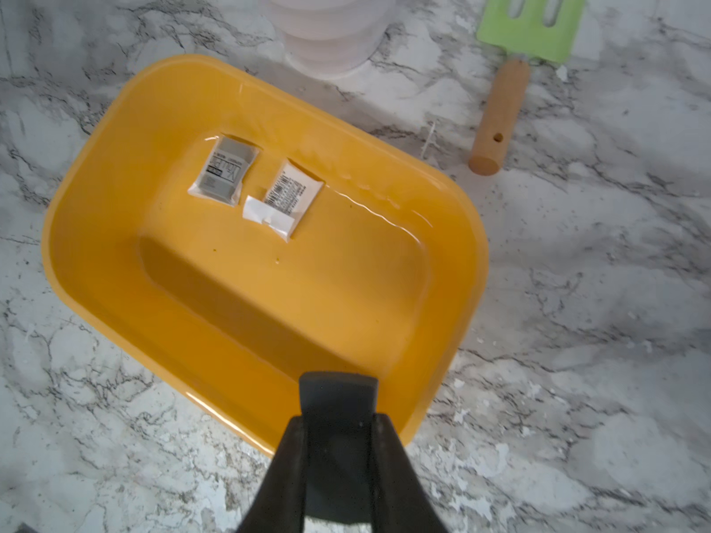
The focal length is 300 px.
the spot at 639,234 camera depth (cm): 22.7
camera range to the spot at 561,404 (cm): 21.2
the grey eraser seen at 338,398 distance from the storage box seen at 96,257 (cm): 19.8
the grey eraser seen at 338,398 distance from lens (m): 0.091
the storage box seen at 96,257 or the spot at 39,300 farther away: spot at 39,300
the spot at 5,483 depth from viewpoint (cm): 20.6
